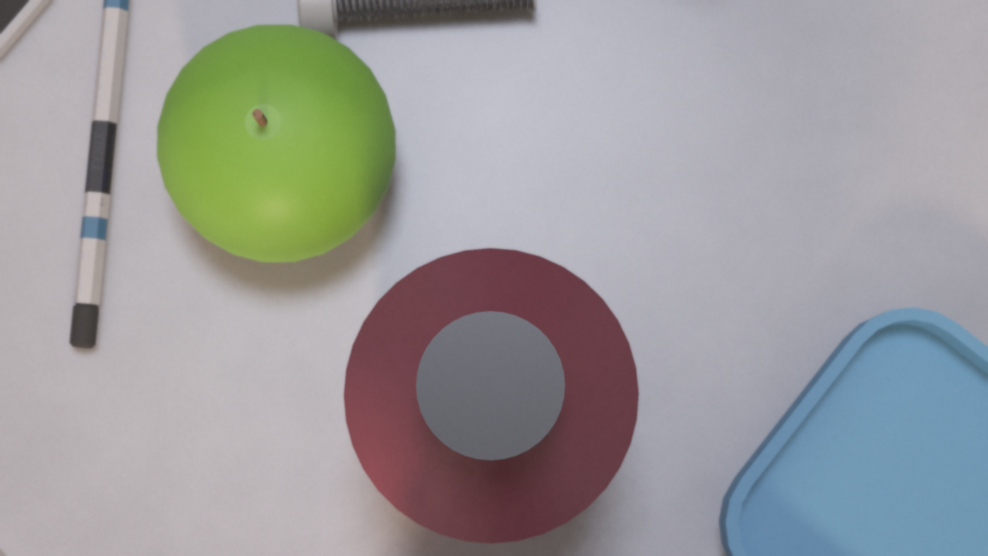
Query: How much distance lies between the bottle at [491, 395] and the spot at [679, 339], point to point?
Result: 149 mm.
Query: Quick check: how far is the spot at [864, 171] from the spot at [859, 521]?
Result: 98 mm.
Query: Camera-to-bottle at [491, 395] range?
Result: 355 mm.
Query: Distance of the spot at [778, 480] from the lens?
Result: 487 mm.
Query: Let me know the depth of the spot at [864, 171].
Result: 499 mm.
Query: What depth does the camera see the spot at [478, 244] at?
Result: 497 mm.
